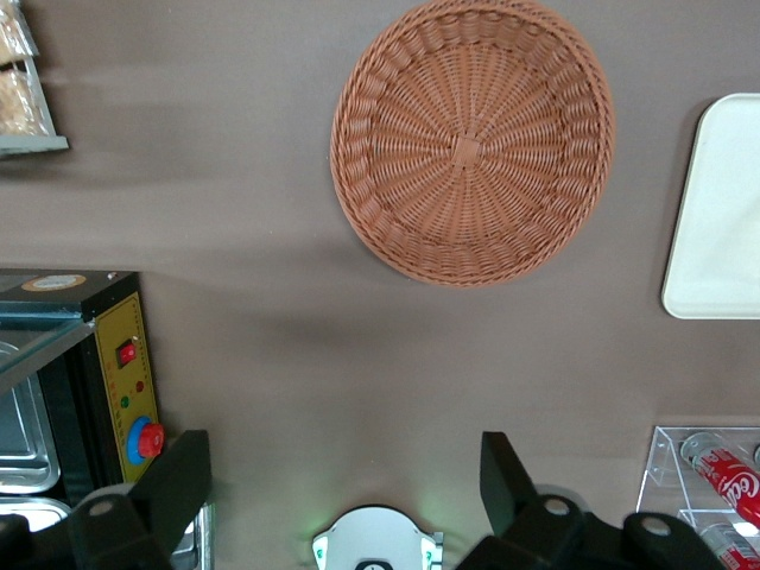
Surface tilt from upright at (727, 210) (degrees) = 90
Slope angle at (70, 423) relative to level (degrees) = 12
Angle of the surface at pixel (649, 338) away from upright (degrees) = 90
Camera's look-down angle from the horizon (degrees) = 72
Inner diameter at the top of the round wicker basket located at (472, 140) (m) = 0.27
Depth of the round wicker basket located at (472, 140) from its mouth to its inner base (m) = 0.05
